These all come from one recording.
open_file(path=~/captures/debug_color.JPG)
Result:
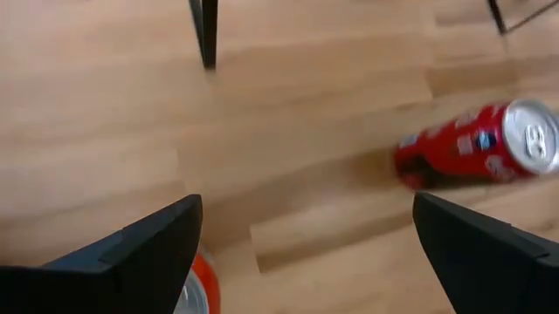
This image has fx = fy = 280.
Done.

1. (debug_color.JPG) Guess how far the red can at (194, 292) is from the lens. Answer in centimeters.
It's roughly 12.9 cm from the lens.
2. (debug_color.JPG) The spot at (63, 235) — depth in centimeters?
It's 22.8 cm away.
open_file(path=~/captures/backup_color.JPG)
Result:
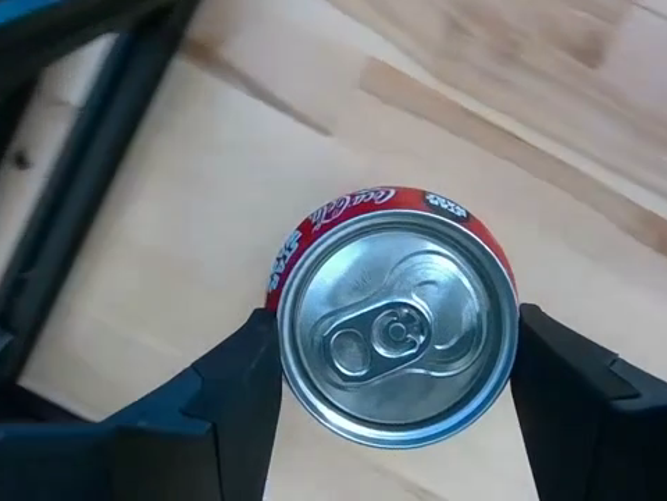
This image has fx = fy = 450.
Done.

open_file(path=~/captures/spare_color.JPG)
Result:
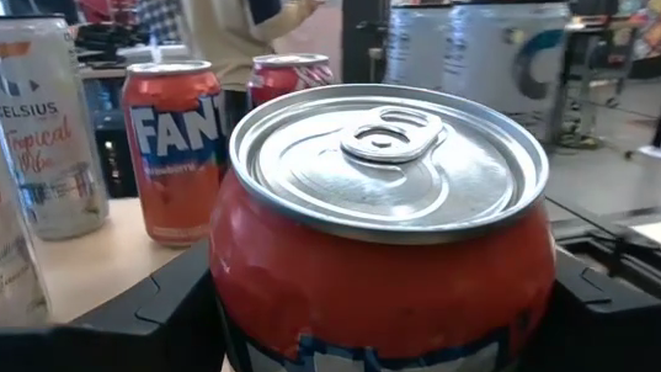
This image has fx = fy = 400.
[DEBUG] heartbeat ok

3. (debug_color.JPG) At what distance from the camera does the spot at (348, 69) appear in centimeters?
It's 31.9 cm away.
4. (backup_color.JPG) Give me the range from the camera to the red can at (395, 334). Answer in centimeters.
About 9.2 cm.
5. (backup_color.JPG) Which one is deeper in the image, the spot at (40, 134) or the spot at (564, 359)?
Probably the spot at (40, 134).
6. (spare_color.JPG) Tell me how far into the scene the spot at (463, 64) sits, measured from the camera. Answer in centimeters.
It's about 20.6 cm away.
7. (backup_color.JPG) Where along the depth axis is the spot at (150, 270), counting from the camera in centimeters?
Maybe 21.8 cm.
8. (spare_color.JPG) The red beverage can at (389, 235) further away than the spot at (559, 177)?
nope
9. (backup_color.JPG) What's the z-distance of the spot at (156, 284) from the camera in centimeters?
It's 21.9 cm away.
